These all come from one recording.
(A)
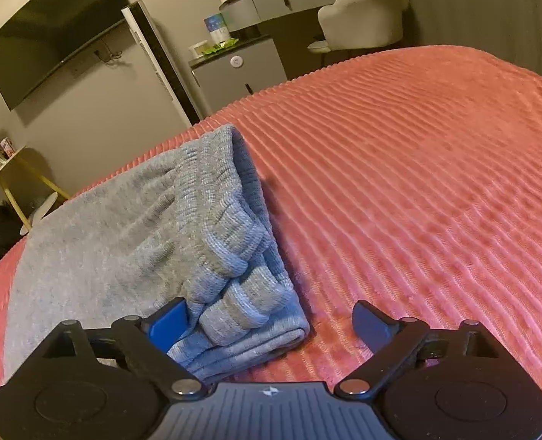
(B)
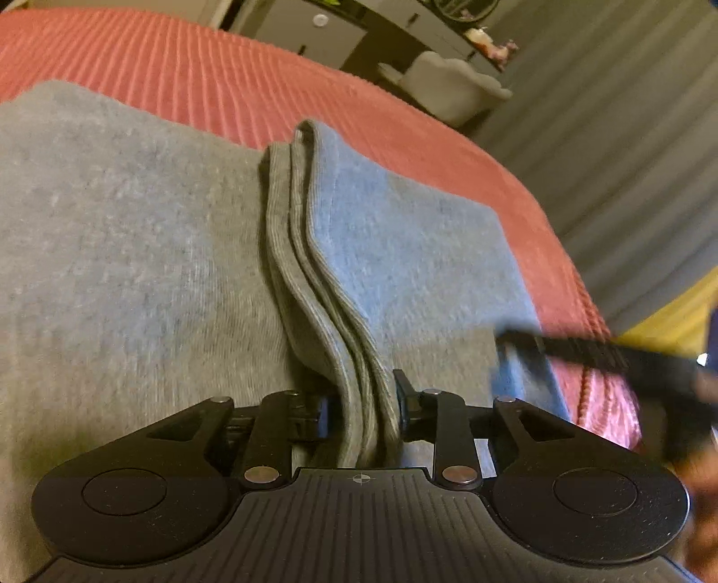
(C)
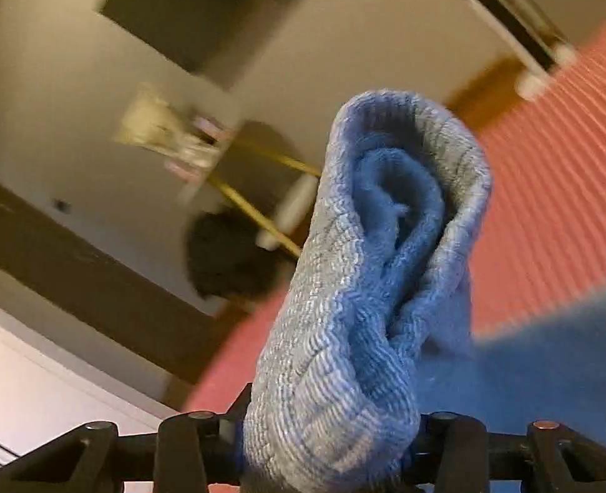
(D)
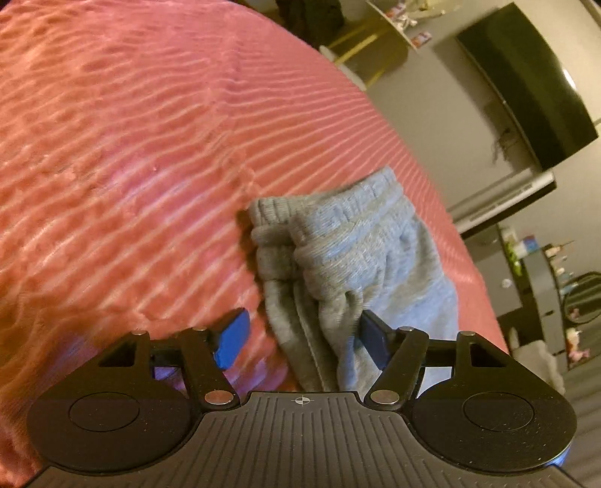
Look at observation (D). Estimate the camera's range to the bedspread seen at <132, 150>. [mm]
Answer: 136 millimeters
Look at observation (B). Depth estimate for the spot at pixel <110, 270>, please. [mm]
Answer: 116 millimeters
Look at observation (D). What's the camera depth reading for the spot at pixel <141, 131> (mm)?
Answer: 144 millimeters
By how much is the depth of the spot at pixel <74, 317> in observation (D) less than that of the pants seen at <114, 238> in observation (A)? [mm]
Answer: 132 millimeters
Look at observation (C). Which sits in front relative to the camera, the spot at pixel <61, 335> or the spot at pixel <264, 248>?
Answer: the spot at pixel <264, 248>
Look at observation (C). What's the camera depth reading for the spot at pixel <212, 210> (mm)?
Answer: 2256 millimeters
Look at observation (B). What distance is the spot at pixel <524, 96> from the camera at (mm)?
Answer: 1366 millimeters
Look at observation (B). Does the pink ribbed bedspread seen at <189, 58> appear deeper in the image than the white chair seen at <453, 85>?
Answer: no
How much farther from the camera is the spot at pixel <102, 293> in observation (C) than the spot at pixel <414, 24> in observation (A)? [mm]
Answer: 1685 millimeters
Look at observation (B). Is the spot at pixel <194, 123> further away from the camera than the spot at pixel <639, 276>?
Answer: no
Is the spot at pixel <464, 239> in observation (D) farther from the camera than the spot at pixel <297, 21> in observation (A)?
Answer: yes
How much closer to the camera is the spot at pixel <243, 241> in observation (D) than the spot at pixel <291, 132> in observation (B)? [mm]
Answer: 94 millimeters
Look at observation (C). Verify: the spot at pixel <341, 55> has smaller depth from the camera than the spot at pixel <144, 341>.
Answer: yes
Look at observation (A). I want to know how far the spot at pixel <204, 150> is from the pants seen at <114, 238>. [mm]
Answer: 114 millimeters
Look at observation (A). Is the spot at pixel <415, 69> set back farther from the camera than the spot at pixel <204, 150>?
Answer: yes
